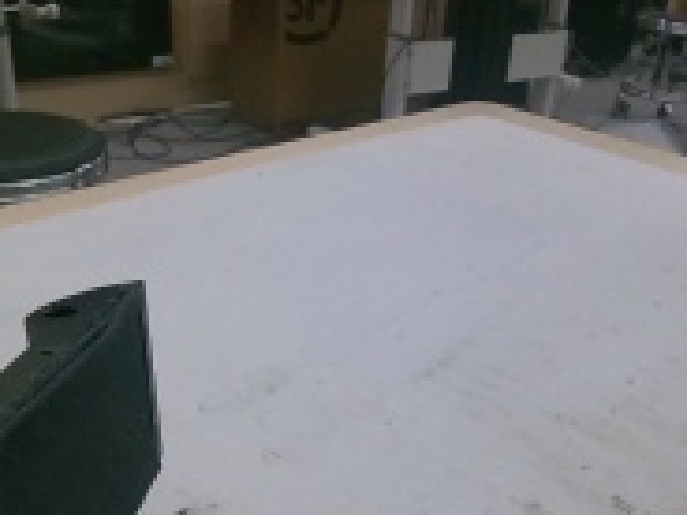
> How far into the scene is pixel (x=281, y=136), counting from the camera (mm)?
About 2778 millimeters from the camera.
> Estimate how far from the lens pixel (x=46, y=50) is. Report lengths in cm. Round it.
Pixel (x=46, y=50) sits about 268 centimeters away.
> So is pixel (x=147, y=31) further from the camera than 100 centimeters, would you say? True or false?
true
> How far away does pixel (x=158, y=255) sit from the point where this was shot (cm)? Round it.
It's roughly 42 centimeters from the lens.
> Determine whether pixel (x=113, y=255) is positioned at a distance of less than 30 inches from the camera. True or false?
true
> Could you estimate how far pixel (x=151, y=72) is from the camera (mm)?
Approximately 2932 millimeters.
